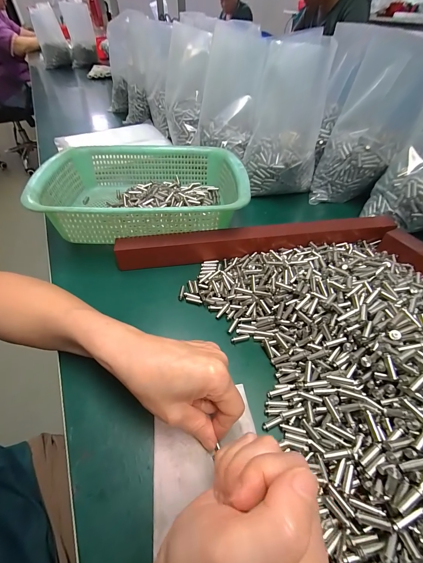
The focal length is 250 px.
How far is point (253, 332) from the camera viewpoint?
0.285 meters

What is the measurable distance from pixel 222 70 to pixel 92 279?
1.442 ft

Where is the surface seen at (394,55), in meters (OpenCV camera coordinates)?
(0.235, -0.291, 0.336)

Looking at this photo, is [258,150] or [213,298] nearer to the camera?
[213,298]

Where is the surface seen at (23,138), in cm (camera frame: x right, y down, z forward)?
(-165.7, -125.5, 216.3)

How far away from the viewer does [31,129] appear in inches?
81.52

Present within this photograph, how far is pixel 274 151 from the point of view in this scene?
1.424 ft

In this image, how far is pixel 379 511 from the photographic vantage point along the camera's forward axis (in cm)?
17.2

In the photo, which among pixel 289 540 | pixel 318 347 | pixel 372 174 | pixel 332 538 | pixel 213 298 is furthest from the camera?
pixel 372 174

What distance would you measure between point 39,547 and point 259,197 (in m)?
0.574

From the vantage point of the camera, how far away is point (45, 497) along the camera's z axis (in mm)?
296

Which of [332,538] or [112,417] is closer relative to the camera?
[332,538]

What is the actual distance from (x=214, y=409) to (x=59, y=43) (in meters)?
1.769

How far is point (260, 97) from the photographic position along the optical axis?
1.445 ft

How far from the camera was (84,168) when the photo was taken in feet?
1.454

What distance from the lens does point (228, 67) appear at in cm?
45.7

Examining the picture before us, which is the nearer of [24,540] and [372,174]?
[24,540]

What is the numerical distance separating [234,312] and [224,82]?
44.6cm

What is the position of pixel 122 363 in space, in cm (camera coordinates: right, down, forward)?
(-6.8, 6.2, 18.7)

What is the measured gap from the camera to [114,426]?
0.718 feet

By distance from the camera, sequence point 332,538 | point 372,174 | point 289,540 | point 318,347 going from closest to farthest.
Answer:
point 289,540 < point 332,538 < point 318,347 < point 372,174

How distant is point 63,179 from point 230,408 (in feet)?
1.347

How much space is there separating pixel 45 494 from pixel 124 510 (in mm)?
203
